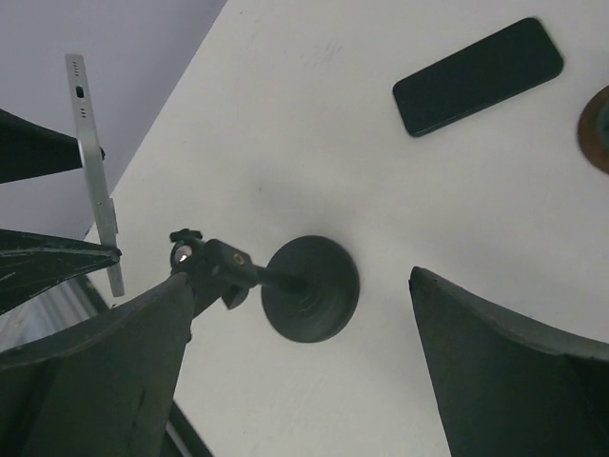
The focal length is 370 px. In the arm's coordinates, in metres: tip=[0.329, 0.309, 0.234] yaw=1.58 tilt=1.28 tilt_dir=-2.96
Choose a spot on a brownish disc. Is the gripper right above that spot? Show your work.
Brownish disc: at (593, 145)
Going straight down, the gripper lands at: (424, 327)
Offset right in the image ≈ 0.152 m
Offset up in the image ≈ 0.135 m
Image right, in the arm's axes = (cos(yaw), sin(yaw)) = (cos(1.58), sin(1.58)) = (-0.009, 1.000)
Image up, in the arm's axes = (-sin(yaw), cos(yaw)) = (-1.000, -0.009)
Move = offset right × image right + offset up × image up = 0.152 × (-0.009, 1.000) + 0.135 × (-1.000, -0.009) = (-0.136, 0.151) m
Goal = tip + move = (0.329, 0.309) + (-0.136, 0.151) = (0.193, 0.460) m
Length of the move = √((-0.136)² + 0.151²) = 0.203 m
Lined up (within 0.02 m)? 0.203 ≥ 0.02, so no
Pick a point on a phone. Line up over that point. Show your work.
Phone: at (519, 57)
Going straight down, the gripper lands at: (424, 327)
Offset right in the image ≈ 0.117 m
Offset up in the image ≈ 0.239 m
Image right, in the arm's axes = (cos(yaw), sin(yaw)) = (cos(1.58), sin(1.58)) = (-0.009, 1.000)
Image up, in the arm's axes = (-sin(yaw), cos(yaw)) = (-1.000, -0.009)
Move = offset right × image right + offset up × image up = 0.117 × (-0.009, 1.000) + 0.239 × (-1.000, -0.009) = (-0.240, 0.115) m
Goal = tip + move = (0.329, 0.309) + (-0.240, 0.115) = (0.089, 0.424) m
Length of the move = √((-0.240)² + 0.115²) = 0.266 m
Lined up before the move (within 0.02 m)? 0.266 ≥ 0.02, so no
